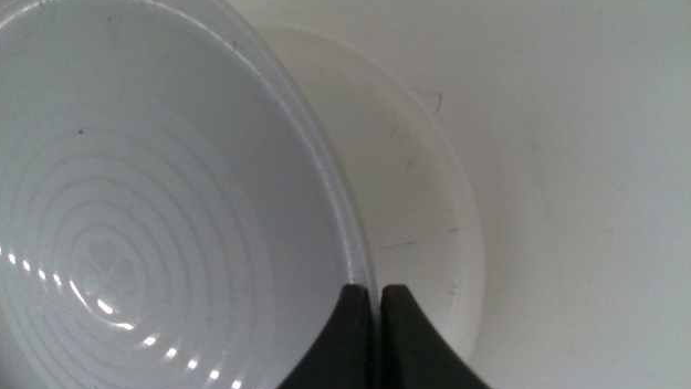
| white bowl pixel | (422,218) |
